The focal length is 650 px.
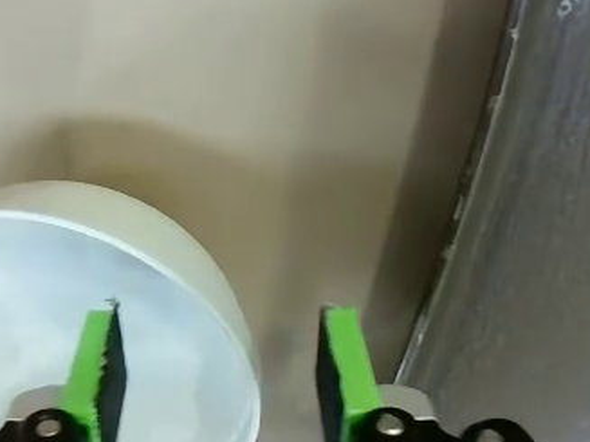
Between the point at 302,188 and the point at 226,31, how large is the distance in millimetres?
49

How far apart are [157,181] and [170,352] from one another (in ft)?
0.16

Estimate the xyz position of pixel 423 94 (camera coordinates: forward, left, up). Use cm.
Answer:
(16.6, -3.4, 3.2)

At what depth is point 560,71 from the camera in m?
0.16

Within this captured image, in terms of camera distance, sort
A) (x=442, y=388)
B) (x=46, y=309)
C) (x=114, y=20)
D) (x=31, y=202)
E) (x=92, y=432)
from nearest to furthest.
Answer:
(x=92, y=432) < (x=31, y=202) < (x=114, y=20) < (x=46, y=309) < (x=442, y=388)

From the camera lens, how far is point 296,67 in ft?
0.54

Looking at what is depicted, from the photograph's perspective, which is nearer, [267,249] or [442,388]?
[267,249]

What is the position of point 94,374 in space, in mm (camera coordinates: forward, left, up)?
(120, 38, -30)

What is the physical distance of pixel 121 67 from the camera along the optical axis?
16.5 cm

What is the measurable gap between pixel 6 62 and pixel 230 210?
7.7 centimetres

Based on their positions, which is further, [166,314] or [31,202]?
[166,314]

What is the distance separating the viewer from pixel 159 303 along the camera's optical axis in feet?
0.58

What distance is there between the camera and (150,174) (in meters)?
0.18

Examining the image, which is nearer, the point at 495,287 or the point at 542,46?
the point at 542,46

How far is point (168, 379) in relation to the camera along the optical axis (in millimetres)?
188

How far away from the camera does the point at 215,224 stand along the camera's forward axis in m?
0.19

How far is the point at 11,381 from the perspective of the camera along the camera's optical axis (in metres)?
0.19

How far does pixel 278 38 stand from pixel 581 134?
0.286 ft

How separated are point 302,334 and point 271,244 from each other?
0.118ft

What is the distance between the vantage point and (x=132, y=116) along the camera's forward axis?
0.17 m

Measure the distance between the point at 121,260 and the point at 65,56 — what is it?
0.06m

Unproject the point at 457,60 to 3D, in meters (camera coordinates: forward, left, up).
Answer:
(0.161, -0.042, 0.040)

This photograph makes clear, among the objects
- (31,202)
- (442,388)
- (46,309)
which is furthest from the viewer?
(442,388)
